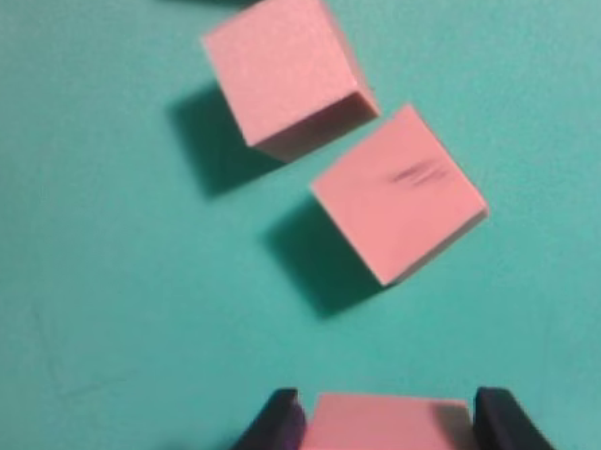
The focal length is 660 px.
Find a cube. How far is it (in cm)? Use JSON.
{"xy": [295, 86], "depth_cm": 15.5}
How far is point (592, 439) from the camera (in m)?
0.170
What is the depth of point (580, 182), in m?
0.172
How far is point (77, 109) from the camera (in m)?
0.199
